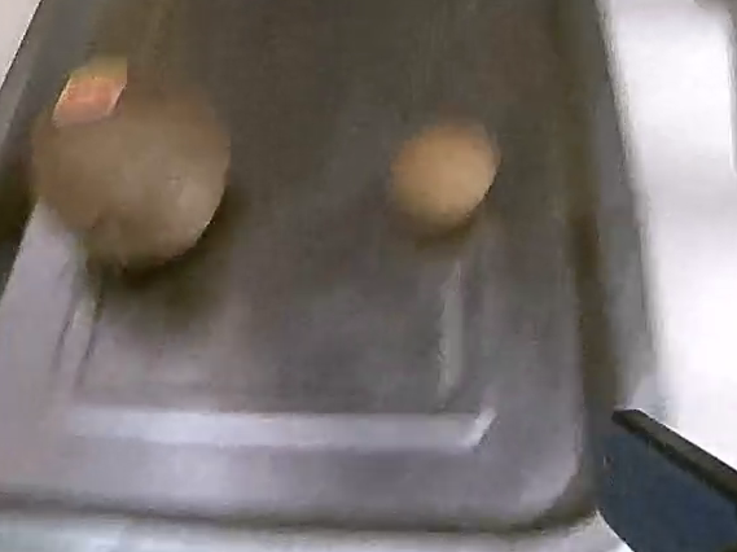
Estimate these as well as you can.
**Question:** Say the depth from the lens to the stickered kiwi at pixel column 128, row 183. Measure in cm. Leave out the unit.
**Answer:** 25.5

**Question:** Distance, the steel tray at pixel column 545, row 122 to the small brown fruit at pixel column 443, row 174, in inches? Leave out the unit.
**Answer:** 2.1

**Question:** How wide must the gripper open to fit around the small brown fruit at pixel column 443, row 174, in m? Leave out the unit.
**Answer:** 0.028

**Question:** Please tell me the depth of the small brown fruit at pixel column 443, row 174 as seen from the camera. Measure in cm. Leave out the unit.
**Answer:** 26.5

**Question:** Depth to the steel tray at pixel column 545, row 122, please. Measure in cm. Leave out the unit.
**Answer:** 29.8

